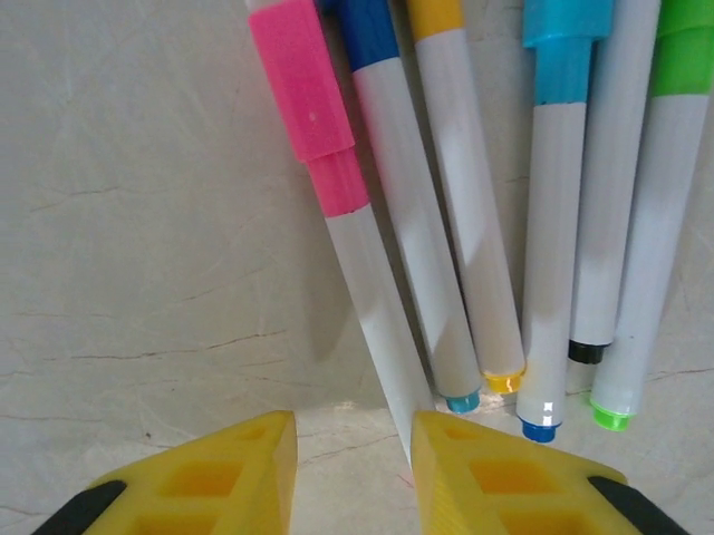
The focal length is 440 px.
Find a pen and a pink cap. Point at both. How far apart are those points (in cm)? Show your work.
Pen: at (683, 67), depth ≈ 7.9 cm
Pink cap: at (288, 38), depth ≈ 6.9 cm
Difference in the image plane ≈ 7.1 cm
Depth difference = 7.9 − 6.9 = 1.0 cm
Distance = √(difference in the image plane² + depth difference²) = √(7.1² + 1.0²) = 7.2 cm
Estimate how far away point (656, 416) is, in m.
0.110
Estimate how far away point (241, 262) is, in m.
0.089
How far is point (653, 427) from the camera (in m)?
0.111
